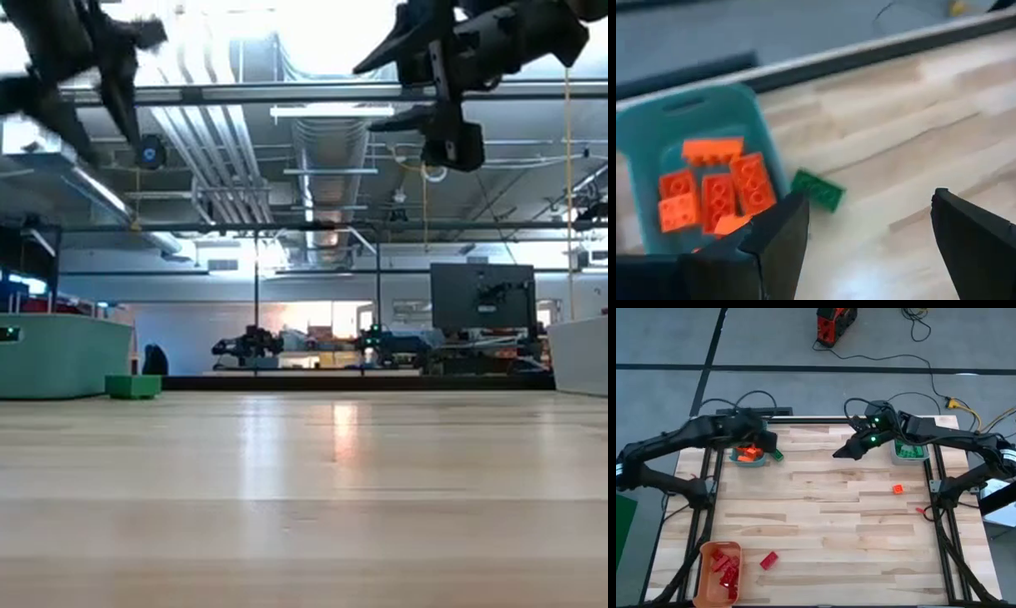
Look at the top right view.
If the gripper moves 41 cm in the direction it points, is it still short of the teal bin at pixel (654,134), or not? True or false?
False.
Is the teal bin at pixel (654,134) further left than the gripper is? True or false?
True.
